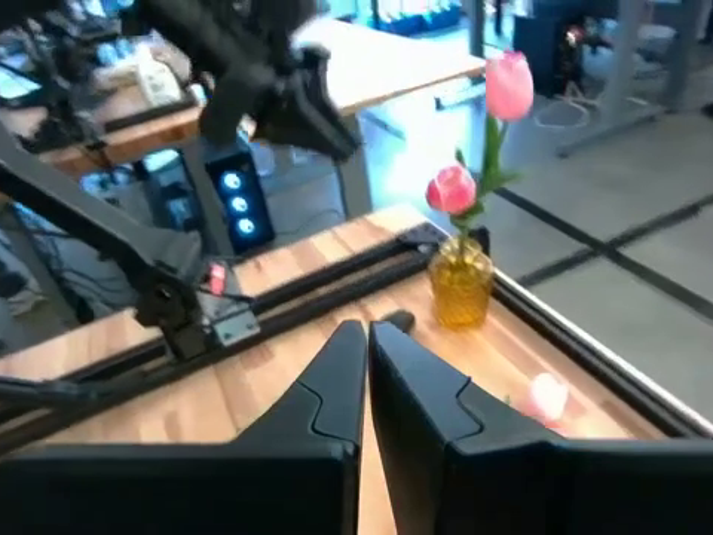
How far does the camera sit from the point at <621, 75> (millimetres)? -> 2580
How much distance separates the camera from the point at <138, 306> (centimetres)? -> 53
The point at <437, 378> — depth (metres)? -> 0.08
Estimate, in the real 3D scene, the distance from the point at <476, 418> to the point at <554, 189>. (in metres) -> 2.54
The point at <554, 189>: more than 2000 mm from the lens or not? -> Yes.
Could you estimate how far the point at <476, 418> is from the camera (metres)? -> 0.07
